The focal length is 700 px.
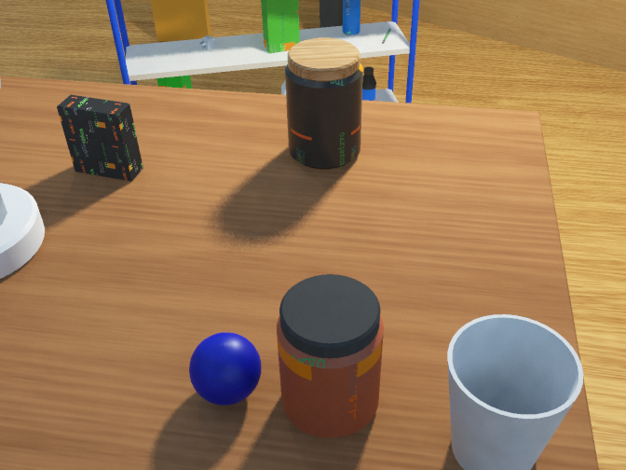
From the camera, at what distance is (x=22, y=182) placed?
2.645 ft

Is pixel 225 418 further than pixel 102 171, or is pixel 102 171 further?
pixel 102 171

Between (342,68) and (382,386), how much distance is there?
1.117 ft

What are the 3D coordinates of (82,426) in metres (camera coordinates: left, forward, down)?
(0.180, 0.552, 0.150)

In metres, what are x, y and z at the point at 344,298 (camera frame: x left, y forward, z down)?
(-0.022, 0.502, 0.046)

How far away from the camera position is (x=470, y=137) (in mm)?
863

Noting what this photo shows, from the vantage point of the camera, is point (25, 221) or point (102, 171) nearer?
point (25, 221)

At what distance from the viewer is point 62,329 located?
631 millimetres

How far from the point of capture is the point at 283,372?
51.4 cm

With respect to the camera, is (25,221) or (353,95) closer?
(25,221)

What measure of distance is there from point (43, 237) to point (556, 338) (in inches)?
20.05

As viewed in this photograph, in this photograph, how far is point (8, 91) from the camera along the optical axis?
0.971 m

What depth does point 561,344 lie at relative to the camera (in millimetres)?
482

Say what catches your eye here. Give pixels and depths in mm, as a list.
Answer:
- ball [224,368]: 529 mm
- jar [330,354]: 475 mm
- box [101,137]: 774 mm

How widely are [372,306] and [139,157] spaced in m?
0.419

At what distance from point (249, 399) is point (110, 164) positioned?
1.174 ft

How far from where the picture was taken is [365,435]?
54.1cm

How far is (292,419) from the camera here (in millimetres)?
540
